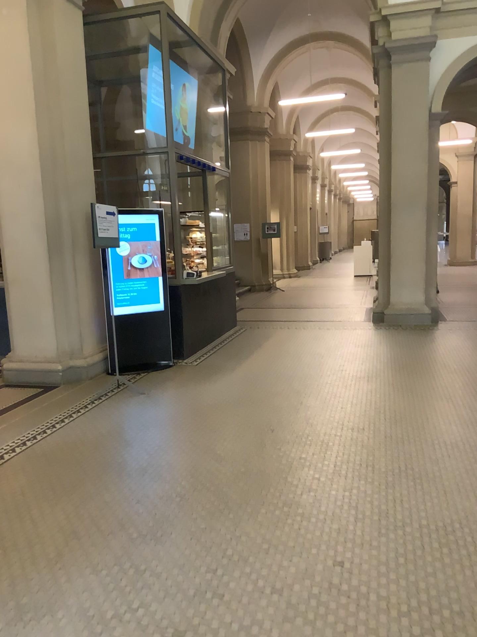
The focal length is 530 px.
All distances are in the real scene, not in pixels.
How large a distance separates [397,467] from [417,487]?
27cm

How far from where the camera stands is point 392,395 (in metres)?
4.64

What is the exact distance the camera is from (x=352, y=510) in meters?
2.83

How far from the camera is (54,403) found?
4863 mm

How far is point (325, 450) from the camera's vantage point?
362 centimetres

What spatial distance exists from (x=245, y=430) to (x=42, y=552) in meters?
1.80

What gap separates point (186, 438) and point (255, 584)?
5.69 feet

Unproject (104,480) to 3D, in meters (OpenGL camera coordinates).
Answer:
(-0.84, -1.01, -3.27)

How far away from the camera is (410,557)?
2.40 metres

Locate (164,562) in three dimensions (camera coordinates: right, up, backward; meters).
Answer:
(-0.35, -1.13, -2.43)

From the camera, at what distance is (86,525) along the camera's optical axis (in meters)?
2.77

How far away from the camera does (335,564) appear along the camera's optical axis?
2.37m

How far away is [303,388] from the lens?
4984 millimetres

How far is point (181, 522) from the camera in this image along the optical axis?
277cm

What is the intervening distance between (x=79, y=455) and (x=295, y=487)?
1543 mm

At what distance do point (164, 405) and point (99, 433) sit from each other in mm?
734

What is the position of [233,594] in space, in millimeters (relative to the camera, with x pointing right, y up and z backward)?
(-25, -1157, -2205)
